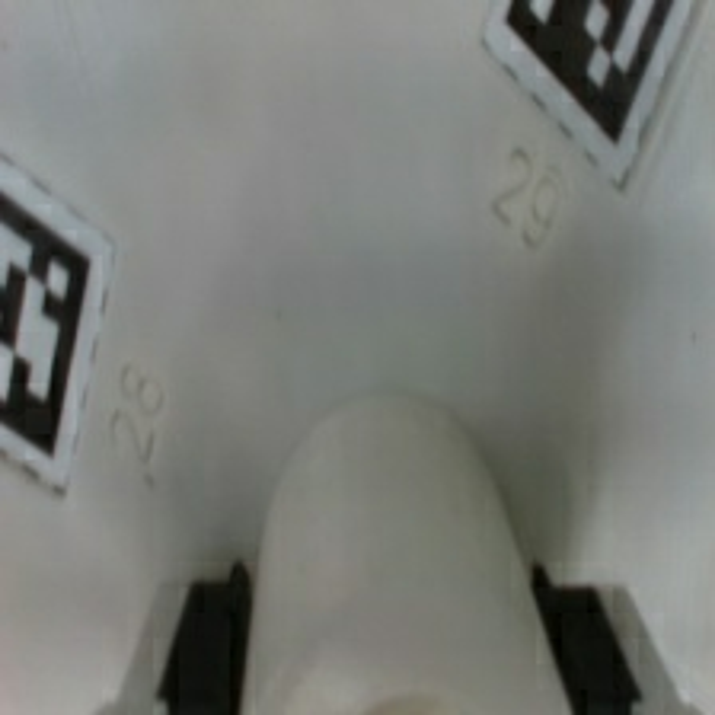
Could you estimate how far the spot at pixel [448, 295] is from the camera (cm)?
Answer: 9 centimeters
